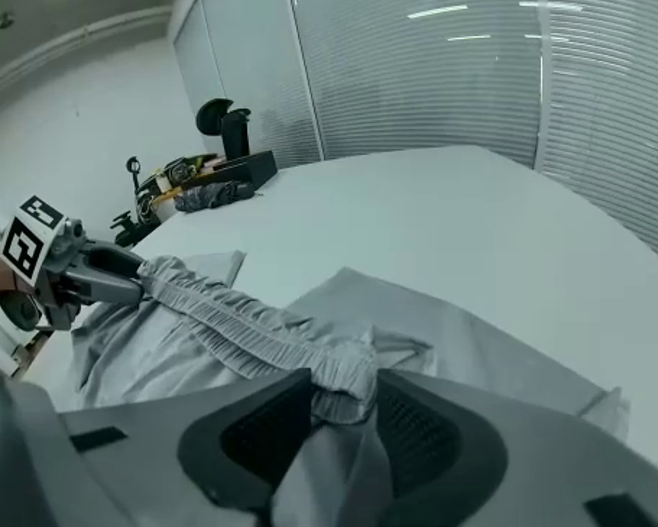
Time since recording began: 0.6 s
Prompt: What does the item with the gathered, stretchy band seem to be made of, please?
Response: Fabric, with an elasticated band

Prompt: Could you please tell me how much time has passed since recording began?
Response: It has been 0.6 s since recording began.

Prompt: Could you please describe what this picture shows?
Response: A gripper's dark fingertips and a second gripper with black-and-white markers are holding the gathered waistband of a grey garment on a white table, with assorted dark items at the far end and blinds behind.

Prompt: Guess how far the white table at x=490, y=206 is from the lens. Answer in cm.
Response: about 26.9 cm

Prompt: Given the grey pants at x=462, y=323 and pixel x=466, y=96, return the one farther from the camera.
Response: pixel x=466, y=96

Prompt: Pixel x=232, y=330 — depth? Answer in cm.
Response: about 16.6 cm

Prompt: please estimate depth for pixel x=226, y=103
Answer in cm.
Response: about 85.4 cm

